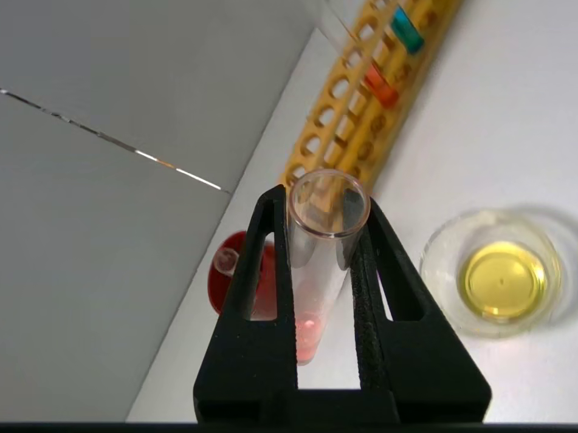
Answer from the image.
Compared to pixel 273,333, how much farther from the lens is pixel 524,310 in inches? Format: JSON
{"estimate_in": 7.6}

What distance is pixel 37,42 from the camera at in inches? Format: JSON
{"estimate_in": 14.6}

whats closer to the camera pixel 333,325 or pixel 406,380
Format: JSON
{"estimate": "pixel 406,380"}

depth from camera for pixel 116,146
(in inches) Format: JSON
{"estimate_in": 17.5}

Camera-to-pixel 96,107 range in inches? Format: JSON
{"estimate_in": 16.5}

